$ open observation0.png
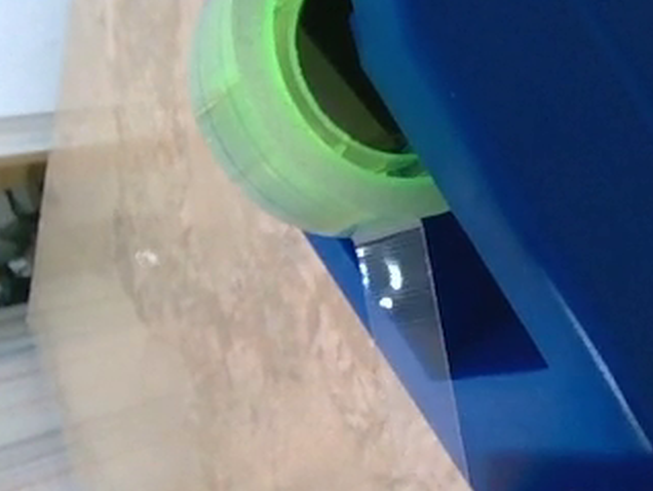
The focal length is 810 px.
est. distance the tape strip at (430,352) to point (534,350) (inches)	0.6
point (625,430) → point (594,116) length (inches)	1.5
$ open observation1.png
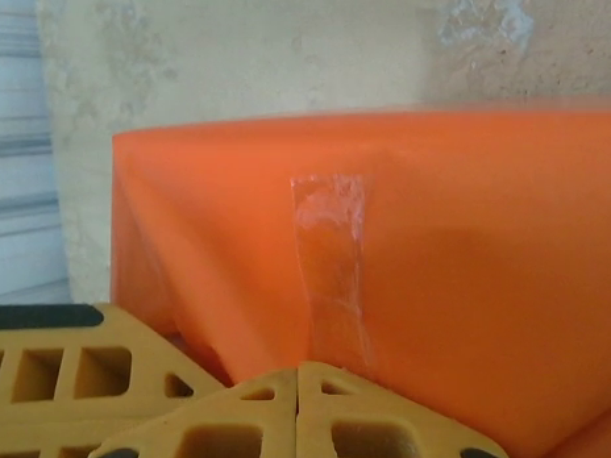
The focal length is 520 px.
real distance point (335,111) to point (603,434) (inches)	9.0
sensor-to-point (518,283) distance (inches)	2.7
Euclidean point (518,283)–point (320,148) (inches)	1.5
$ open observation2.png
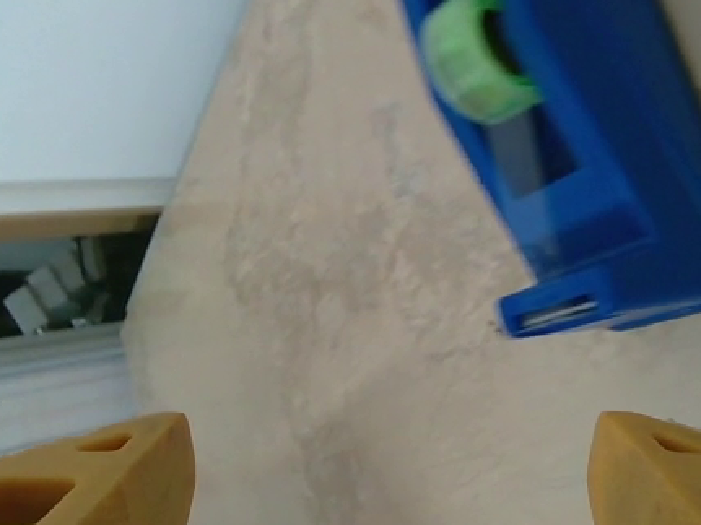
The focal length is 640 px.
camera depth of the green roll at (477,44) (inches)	7.1
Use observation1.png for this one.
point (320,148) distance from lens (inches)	3.5
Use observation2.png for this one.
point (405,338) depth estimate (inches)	14.2
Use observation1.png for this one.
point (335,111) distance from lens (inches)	10.9
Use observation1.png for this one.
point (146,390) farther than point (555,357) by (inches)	1.3
